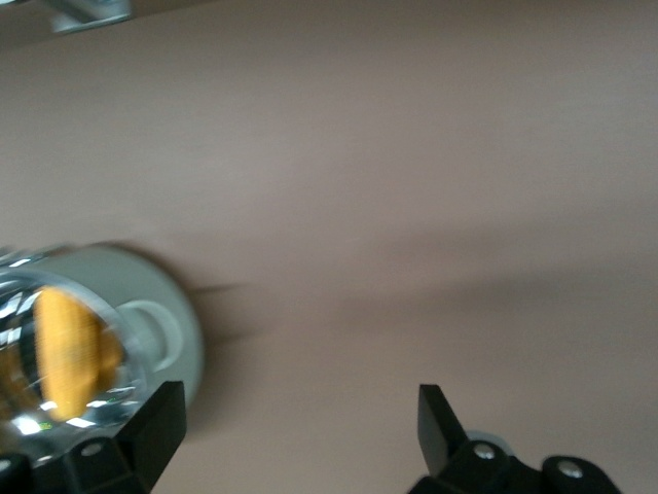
[request] Pixel (86, 296) or pixel (198, 334), farther from camera?
[reply] From the camera's viewpoint, the farther of pixel (86, 296) and pixel (198, 334) is pixel (198, 334).
[request] Find out if the corn at pixel (65, 354) is farther than 97cm from the camera
Yes or no?
[reply] no
[request] Find the depth of pixel (33, 416). Report lengths in centimetres. A rough figure will do.
[reply] The camera is separated from pixel (33, 416) by 45cm.
